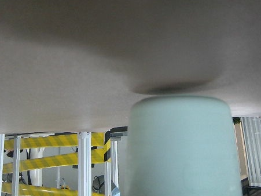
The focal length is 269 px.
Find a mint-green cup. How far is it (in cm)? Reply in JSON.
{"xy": [180, 147], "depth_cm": 10.8}
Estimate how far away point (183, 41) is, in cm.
7.1
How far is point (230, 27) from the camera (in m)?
0.063
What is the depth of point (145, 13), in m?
0.052
